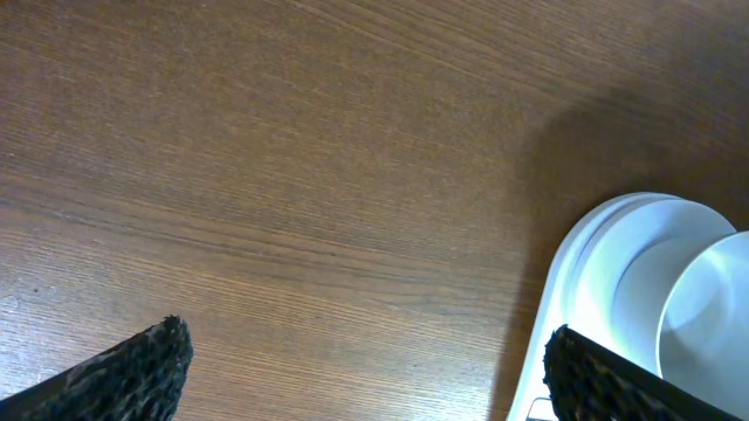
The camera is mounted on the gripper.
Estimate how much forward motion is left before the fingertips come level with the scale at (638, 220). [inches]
6.1
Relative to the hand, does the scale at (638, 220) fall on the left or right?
right
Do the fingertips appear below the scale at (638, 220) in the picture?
yes
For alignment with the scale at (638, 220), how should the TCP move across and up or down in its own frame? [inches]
6.9 to the right and 1.8 down
